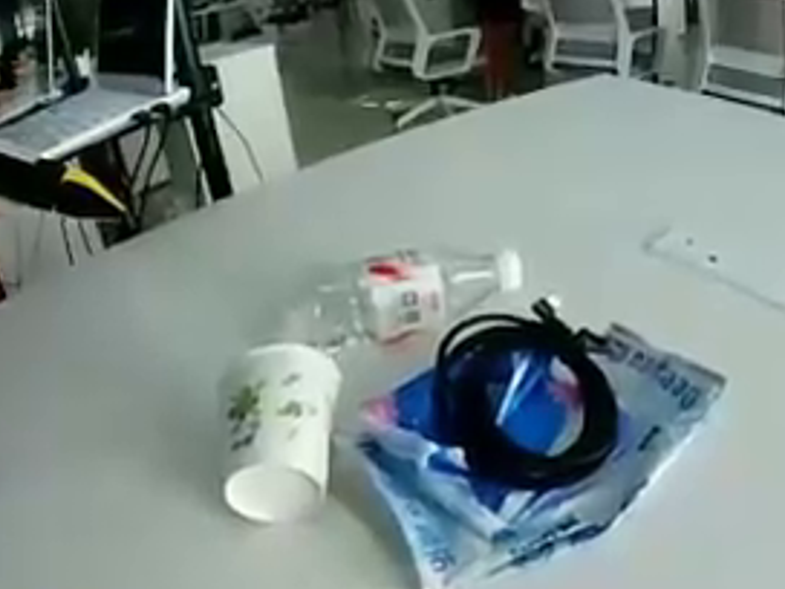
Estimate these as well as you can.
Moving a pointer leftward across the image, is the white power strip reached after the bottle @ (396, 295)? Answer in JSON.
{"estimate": "no"}
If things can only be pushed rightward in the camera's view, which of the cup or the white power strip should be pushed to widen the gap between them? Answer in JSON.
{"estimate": "the white power strip"}
